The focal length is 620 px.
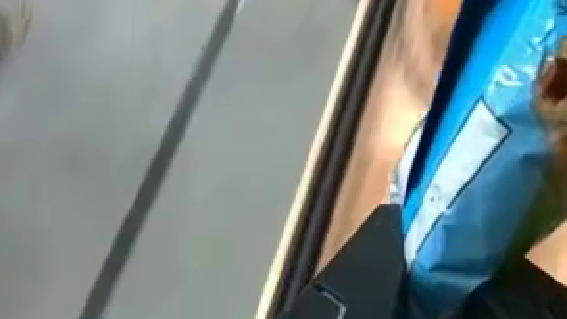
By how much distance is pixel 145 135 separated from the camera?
82.90 inches

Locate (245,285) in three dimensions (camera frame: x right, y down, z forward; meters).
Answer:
(-0.090, 0.310, 1.588)

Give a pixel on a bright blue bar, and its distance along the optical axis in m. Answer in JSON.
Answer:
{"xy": [562, 64], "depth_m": 0.066}

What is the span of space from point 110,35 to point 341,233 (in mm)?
2255

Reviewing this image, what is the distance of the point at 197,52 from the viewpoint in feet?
7.345

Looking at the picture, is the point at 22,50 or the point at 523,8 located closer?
the point at 523,8

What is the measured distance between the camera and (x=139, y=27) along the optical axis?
2501 millimetres

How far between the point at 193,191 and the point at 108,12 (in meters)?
1.177

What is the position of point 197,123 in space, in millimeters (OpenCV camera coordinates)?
(-267, -115, 2020)

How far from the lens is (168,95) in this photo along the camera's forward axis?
2176 millimetres

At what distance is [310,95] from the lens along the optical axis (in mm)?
1862

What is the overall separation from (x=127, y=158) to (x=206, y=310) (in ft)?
2.240

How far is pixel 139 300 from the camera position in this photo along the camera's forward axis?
1.720 m

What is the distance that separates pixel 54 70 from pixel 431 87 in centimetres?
231.8

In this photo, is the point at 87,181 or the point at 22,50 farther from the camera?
the point at 22,50

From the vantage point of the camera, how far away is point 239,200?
175.8 cm

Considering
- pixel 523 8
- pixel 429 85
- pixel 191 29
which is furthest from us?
pixel 191 29

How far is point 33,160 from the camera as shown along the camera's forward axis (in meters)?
2.305
